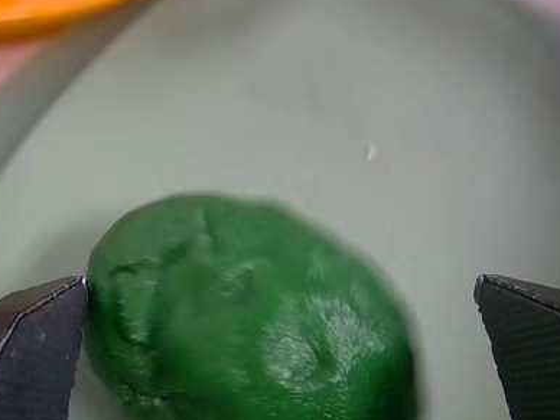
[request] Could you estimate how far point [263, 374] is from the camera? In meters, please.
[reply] 0.085 m
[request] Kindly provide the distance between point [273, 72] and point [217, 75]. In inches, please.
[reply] 0.9 in
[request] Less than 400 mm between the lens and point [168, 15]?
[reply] yes
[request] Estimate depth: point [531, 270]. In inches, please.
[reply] 7.5 in
